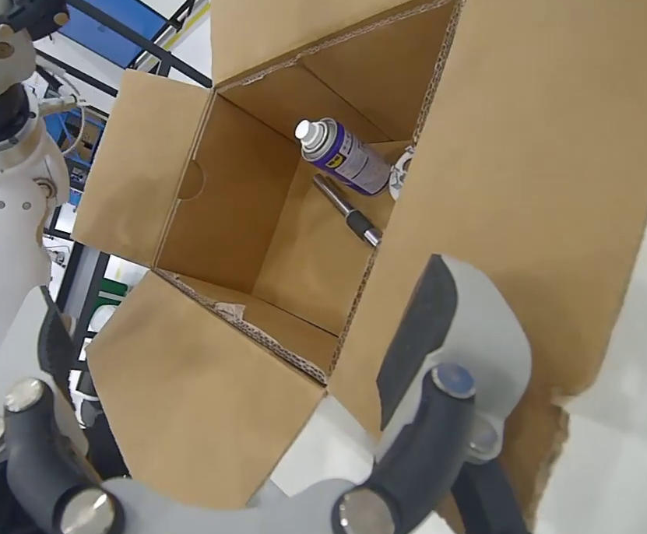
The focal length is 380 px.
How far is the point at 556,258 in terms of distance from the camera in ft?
0.498

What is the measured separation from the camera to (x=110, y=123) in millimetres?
415

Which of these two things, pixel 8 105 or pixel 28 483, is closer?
pixel 28 483

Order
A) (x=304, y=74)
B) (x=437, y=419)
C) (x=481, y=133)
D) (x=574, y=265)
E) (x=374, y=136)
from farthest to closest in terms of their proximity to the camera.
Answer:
1. (x=374, y=136)
2. (x=304, y=74)
3. (x=481, y=133)
4. (x=574, y=265)
5. (x=437, y=419)

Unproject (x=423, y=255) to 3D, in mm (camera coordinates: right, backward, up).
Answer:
(48, -192, 4)

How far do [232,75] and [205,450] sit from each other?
1.191 ft

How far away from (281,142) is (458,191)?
363 mm

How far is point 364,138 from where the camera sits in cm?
44.1

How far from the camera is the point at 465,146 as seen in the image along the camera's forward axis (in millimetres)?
189

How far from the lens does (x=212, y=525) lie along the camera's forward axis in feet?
0.189

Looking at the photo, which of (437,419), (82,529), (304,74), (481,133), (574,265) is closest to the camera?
(82,529)

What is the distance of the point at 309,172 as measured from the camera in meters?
0.512

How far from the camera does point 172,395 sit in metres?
0.267

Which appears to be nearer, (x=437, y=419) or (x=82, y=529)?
(x=82, y=529)

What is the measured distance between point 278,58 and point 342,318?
0.265 m

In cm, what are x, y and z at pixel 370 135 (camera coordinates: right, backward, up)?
(5.3, -43.0, 14.4)

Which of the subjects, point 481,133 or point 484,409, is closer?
point 484,409

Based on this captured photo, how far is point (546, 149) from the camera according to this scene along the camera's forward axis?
0.532 feet

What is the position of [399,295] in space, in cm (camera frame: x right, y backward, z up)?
(3.7, -19.7, -1.6)

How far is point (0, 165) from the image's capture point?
0.214 metres

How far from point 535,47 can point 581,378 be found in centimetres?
13.8

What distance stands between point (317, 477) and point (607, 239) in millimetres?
352

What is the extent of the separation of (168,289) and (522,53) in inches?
12.90
